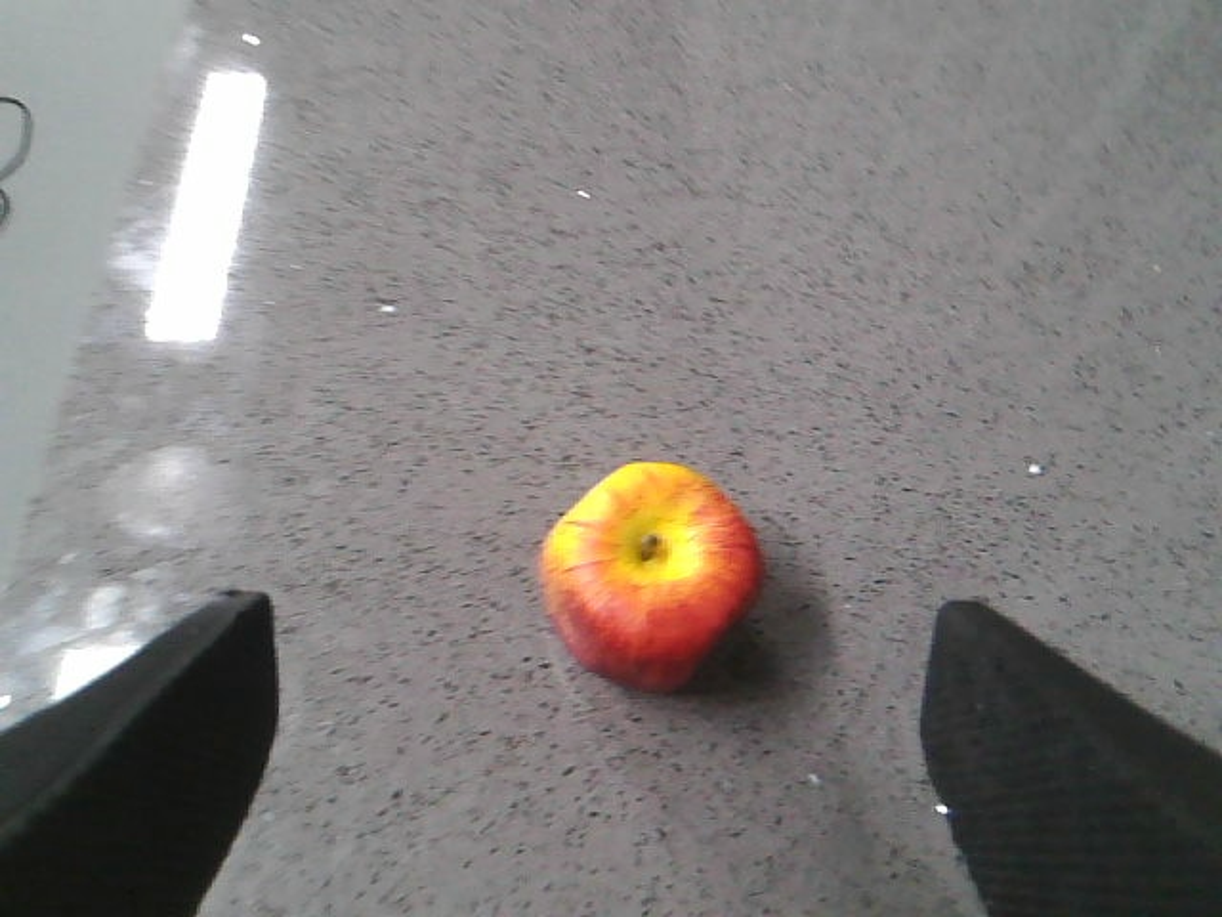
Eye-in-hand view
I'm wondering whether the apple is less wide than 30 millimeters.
no
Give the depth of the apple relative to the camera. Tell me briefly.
Estimated at 283 millimeters.
